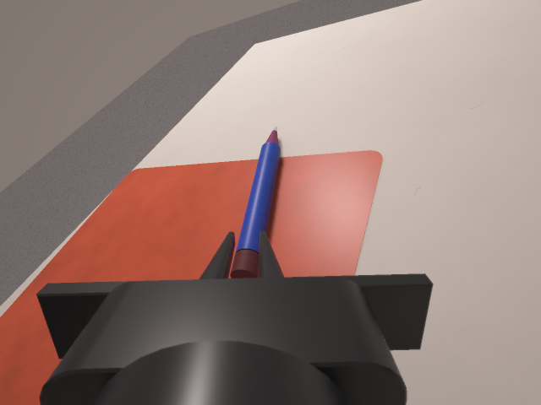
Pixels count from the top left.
Which is closer to your fingertips, the marker or the point at (399,156)?
The marker.
How far is it, along the gripper's heading, from the fingertips to the point at (277,215) (cm)?
6.8 cm.
how far is the point at (277,215) off the gripper centerline, left or right (cm)?
1.6 cm right.
Estimate the straight-line distance from the gripper tips to the point at (306,232). In cm, please.
6.0 cm.
